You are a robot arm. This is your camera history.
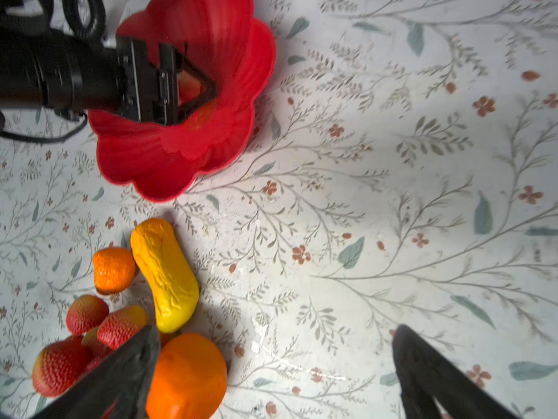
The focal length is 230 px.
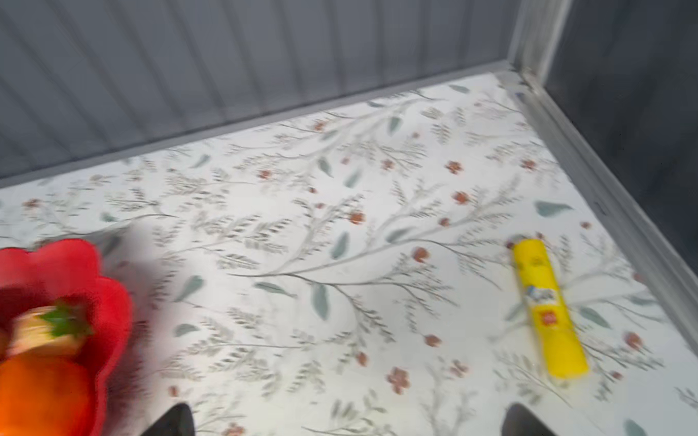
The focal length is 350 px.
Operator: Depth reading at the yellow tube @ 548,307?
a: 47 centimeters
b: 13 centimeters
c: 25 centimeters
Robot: c
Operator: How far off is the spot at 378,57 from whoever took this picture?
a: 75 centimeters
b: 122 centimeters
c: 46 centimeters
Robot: c
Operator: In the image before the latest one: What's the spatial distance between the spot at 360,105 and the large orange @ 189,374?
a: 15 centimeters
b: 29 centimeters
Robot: b
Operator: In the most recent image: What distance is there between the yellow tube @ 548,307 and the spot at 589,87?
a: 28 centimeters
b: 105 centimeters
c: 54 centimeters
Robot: a
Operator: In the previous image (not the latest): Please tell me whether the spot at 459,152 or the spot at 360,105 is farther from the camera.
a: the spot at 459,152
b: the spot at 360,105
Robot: b
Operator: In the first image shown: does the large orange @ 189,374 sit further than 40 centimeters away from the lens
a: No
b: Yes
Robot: a
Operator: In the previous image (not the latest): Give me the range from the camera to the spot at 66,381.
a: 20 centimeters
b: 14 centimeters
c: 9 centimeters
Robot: a
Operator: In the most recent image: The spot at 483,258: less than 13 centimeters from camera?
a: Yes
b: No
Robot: b
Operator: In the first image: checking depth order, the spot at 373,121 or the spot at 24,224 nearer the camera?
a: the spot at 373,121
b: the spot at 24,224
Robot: a
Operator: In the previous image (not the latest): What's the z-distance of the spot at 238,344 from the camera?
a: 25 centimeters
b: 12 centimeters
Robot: a
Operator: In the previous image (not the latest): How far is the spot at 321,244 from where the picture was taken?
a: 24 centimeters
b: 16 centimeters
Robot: a
